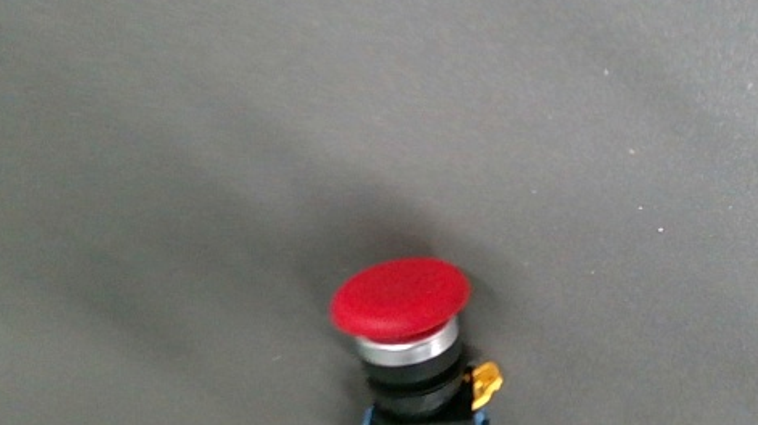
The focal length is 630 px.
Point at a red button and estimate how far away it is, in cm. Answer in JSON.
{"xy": [399, 300], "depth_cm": 16.9}
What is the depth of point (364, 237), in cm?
19.0
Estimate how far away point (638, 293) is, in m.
0.191
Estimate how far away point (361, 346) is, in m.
0.172
